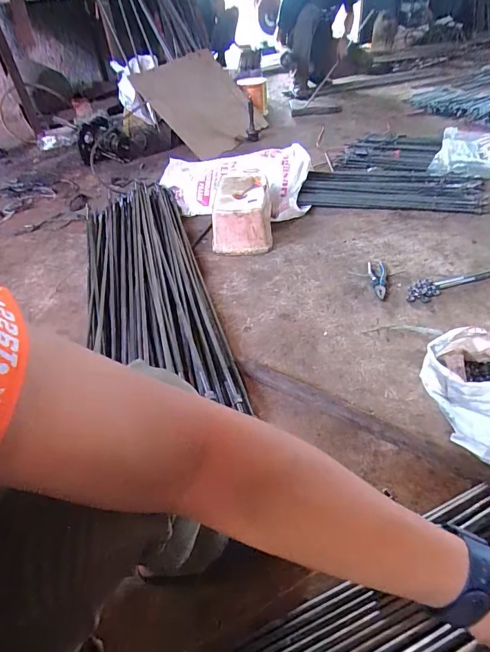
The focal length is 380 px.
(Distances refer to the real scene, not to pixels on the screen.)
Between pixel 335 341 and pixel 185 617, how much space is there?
65.7 centimetres

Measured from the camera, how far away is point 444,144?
5.648 ft

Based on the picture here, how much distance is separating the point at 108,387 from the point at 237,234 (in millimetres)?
1106

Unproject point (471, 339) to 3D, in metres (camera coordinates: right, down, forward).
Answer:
(0.454, 0.027, 0.773)

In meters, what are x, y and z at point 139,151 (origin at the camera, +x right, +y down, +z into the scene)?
(-0.578, -0.961, 2.113)

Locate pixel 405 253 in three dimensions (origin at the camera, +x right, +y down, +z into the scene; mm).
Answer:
(524, -238, 1258)

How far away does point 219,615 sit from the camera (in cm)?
59.1

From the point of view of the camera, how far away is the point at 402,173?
1.571 metres

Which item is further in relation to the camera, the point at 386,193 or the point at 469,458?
the point at 386,193

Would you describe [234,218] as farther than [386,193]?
No

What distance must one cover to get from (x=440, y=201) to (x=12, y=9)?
244.8 cm

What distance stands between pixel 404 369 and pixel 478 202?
0.874 meters

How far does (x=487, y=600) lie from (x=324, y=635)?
1.335ft

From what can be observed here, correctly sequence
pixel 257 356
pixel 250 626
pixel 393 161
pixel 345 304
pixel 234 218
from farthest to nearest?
pixel 393 161
pixel 234 218
pixel 345 304
pixel 257 356
pixel 250 626

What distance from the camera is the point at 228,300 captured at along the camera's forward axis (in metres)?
1.153

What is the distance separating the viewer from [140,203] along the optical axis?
1488mm

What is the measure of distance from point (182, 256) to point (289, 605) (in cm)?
99.6

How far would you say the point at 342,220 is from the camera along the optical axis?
143.9 centimetres

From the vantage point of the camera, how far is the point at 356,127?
89.32 inches

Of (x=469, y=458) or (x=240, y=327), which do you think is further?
(x=240, y=327)

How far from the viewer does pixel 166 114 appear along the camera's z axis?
1.889 meters

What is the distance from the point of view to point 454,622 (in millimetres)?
266

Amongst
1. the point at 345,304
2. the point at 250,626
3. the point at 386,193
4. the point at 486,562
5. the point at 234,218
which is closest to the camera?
the point at 486,562
